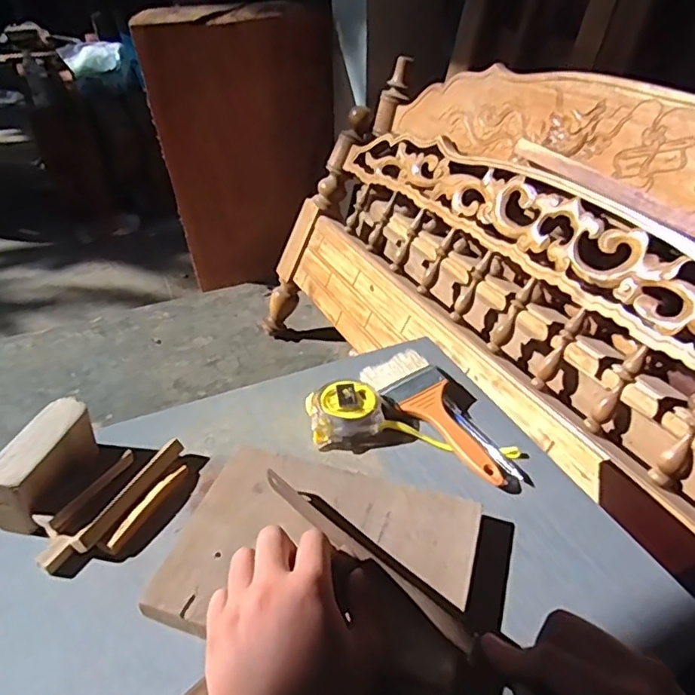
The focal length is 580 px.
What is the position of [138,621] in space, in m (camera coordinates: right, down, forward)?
(-0.149, 0.195, 0.416)

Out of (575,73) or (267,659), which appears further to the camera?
(575,73)

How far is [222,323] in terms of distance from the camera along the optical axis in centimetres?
167.0

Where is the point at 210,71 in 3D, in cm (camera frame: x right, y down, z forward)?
(-34.8, -70.0, 148.7)

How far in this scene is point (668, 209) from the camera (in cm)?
78.8

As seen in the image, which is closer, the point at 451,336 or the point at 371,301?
the point at 451,336

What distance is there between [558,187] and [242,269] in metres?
1.157

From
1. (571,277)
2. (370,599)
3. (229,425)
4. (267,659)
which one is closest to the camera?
(267,659)

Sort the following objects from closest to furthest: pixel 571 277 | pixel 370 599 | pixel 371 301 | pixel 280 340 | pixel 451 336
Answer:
pixel 370 599 → pixel 571 277 → pixel 451 336 → pixel 371 301 → pixel 280 340

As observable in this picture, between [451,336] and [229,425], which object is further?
[451,336]

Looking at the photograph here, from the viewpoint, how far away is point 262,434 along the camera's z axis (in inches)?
22.37

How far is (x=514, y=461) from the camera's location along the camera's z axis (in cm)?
53.6

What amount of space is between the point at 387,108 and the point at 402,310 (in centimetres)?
52.4

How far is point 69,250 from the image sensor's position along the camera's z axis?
2458 millimetres

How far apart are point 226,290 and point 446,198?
921mm

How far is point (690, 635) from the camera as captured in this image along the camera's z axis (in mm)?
416

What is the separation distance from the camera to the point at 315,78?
5.159ft

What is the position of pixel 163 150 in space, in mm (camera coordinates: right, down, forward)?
(-497, -531, 1576)

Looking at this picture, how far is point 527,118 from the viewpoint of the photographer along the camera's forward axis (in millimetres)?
1024

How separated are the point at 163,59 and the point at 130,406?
84.5 centimetres

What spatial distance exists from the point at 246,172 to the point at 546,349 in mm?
1055

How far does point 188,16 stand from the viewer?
56.14 inches

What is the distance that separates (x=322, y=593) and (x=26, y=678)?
211 mm
